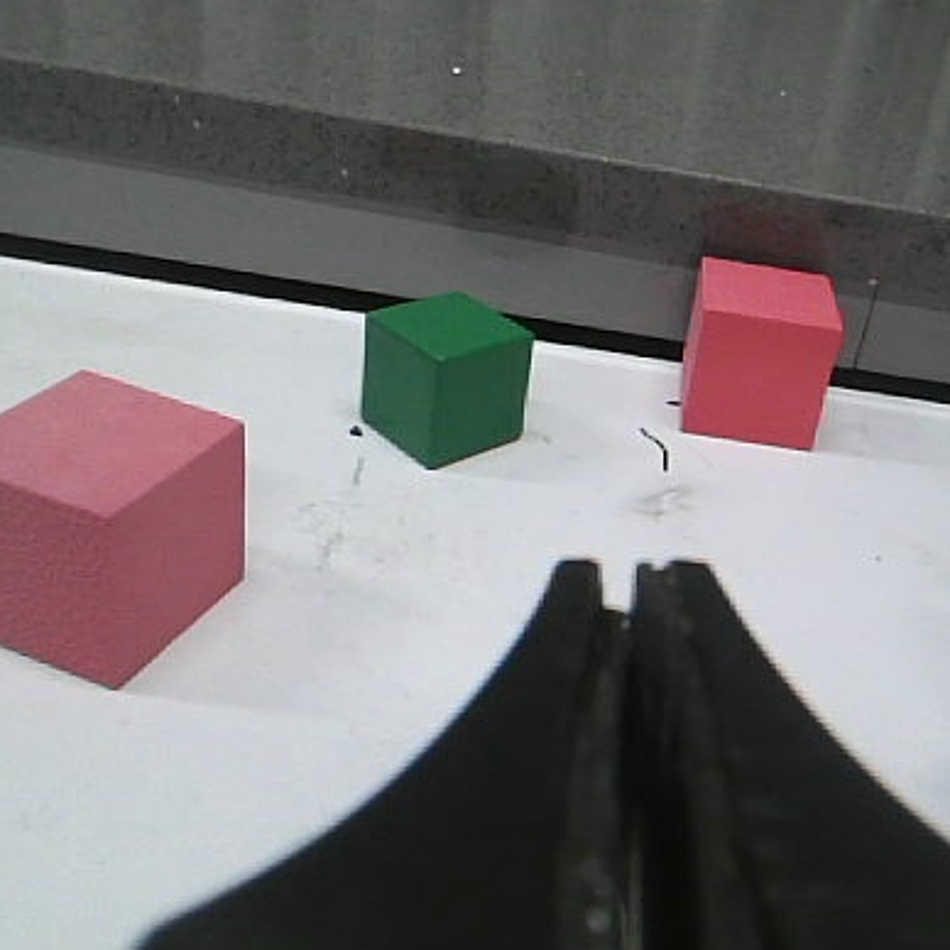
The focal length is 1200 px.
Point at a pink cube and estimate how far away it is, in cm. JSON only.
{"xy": [91, 508], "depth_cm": 31.7}
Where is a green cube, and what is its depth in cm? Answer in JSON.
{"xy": [444, 378], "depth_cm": 44.9}
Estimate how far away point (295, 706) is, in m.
0.346
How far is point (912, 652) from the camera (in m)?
0.414
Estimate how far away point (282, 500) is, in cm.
43.2
